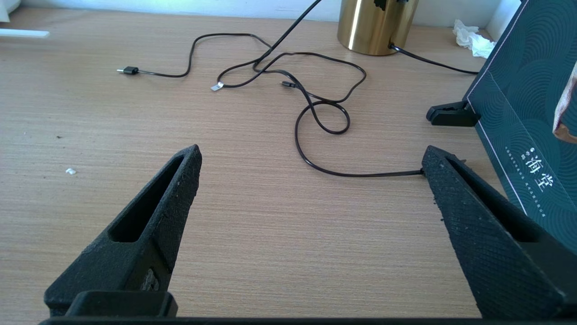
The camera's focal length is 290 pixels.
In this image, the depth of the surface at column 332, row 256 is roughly 28.3 cm.
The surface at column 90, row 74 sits 44.2 cm from the camera.
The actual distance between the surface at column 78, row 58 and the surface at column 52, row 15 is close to 17.7 cm.
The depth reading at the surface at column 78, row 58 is 46.5 cm.
